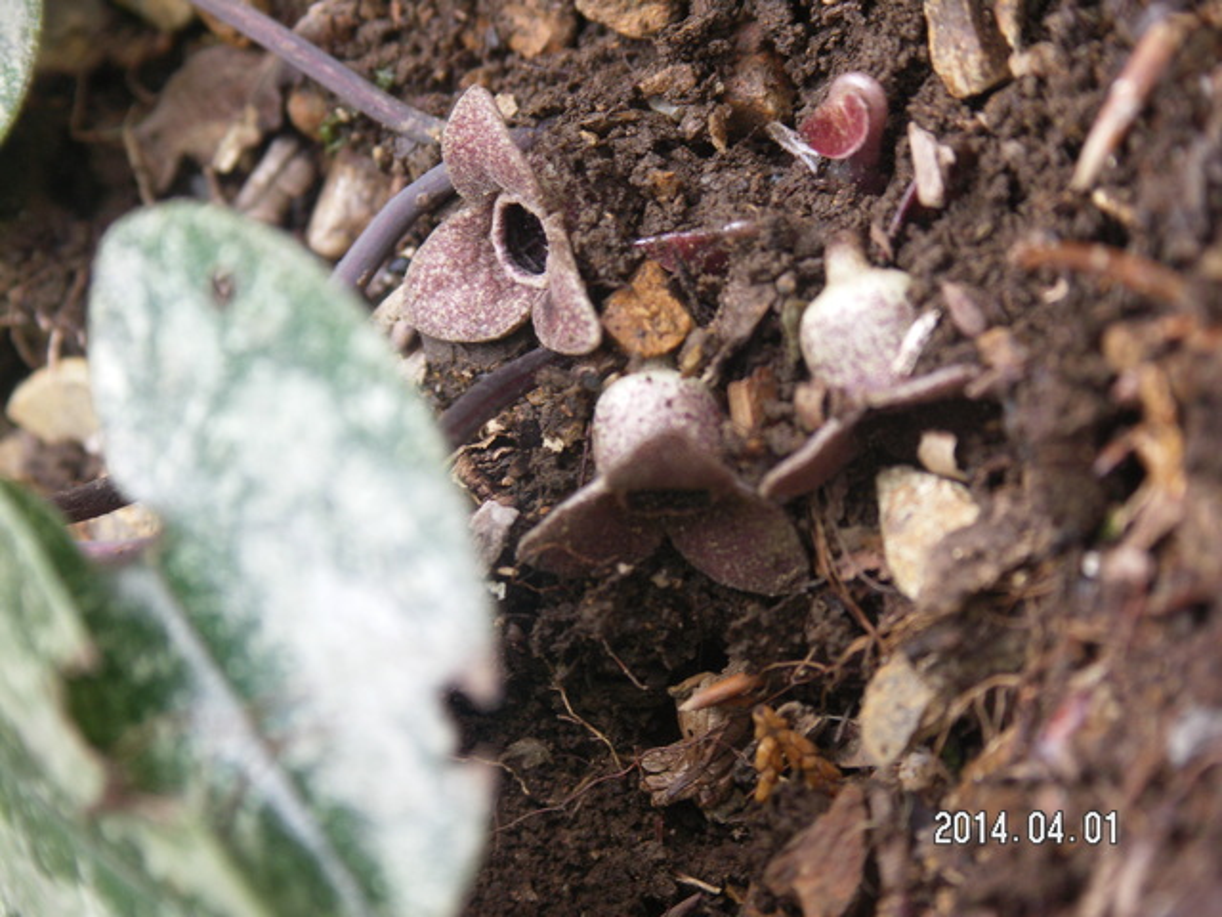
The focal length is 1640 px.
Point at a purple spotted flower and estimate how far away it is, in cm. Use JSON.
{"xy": [667, 495], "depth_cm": 11.8}
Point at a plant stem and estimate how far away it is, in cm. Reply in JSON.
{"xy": [403, 218], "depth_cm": 15.0}
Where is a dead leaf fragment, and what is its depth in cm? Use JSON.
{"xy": [207, 111], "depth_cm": 18.0}
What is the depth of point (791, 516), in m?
0.120
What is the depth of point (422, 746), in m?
0.095
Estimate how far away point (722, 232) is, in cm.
12.8
